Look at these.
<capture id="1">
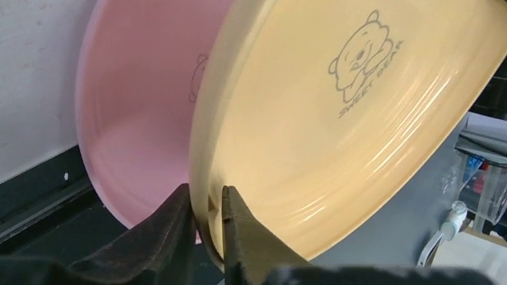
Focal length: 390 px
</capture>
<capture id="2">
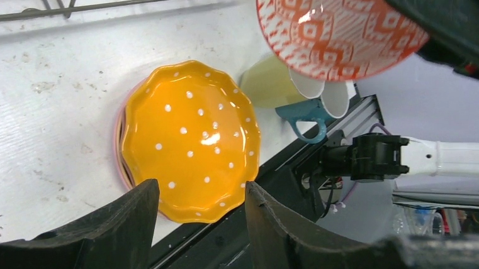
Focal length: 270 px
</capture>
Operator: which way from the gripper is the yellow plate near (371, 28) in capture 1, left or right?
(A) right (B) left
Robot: A
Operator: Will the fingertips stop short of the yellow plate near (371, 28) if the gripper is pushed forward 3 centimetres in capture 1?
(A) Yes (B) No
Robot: A
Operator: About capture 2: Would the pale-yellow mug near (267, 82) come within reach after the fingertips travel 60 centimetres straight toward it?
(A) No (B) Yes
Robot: B
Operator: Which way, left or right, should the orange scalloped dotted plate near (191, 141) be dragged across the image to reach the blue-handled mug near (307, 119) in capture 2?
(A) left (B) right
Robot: B
